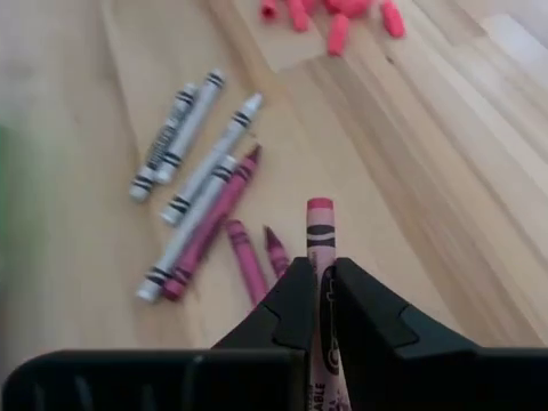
Euclidean distance point (491, 131) to point (452, 73) (centimeters) = 4.7
camera depth of point (522, 328) (centimeters) = 14.9
point (37, 169) range from camera (centimeters) = 21.9
line length point (541, 55) to point (339, 93) (centimeters) = 12.7
measured depth of point (541, 55) (centimeters) = 21.8
point (472, 38) observed depth (centimeters) = 23.1
point (491, 131) distance from lens (centimeters) = 19.6
point (339, 93) distance from lens (centimeters) = 22.1
